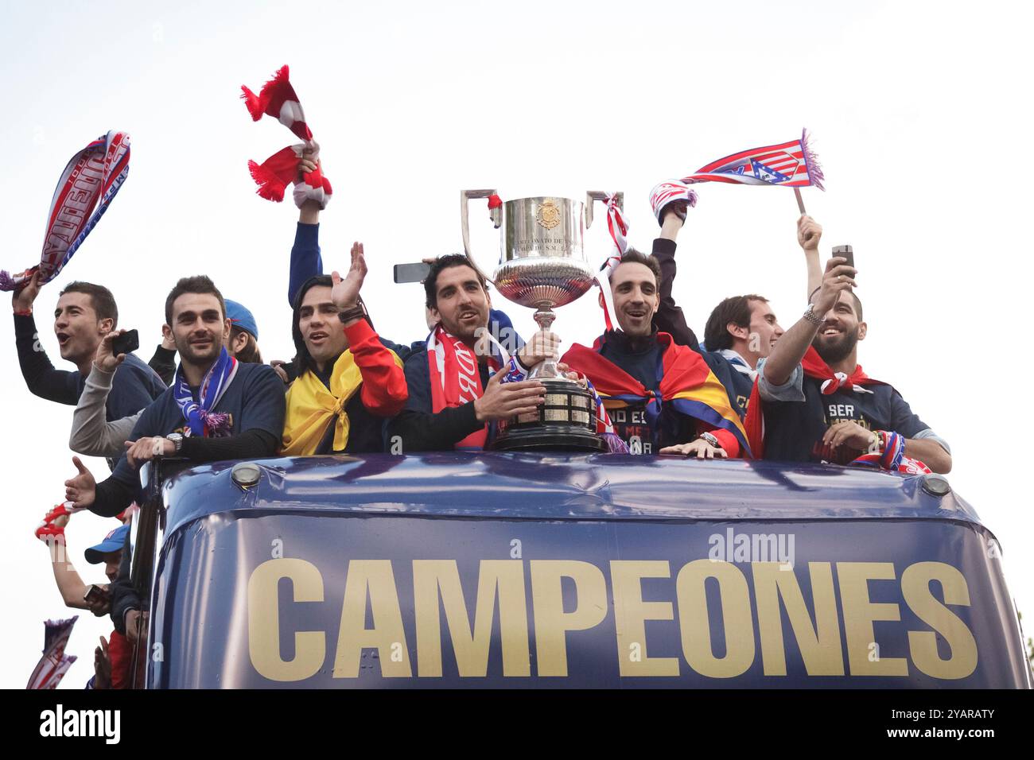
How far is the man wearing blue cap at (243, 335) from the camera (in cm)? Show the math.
Edge pixels: (237, 301), (246, 362)
Actual span ≈ 30.2 cm
Span in pixels = √((246 - 237)² + (362 - 301)²) = 62 px
Focal length ≈ 1490 px
Distance from the camera = focal length · actual span / span in pixels = 1490 · 30.2 / 62 = 725.8 cm
